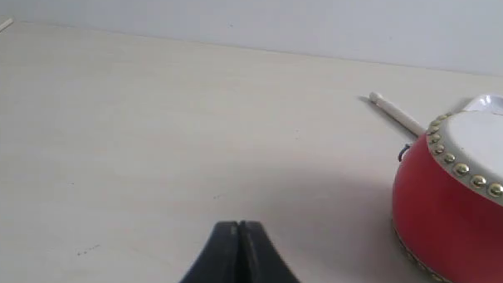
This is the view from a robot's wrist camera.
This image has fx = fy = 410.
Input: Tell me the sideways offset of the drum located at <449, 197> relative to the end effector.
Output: 0.146 m right
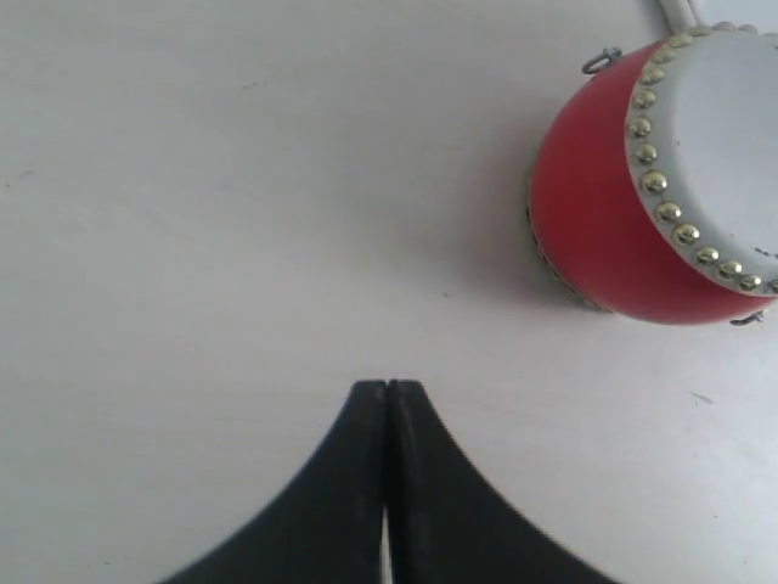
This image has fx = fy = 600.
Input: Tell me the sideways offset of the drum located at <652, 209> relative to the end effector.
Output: 0.106 m right
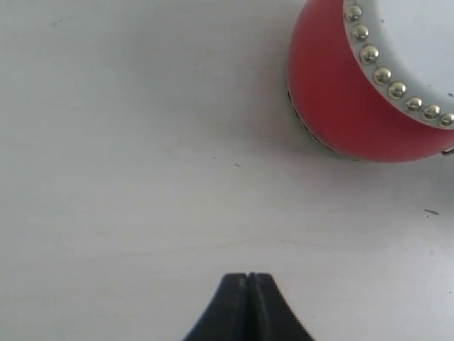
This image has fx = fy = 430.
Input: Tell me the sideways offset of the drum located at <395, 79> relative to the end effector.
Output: 0.076 m right
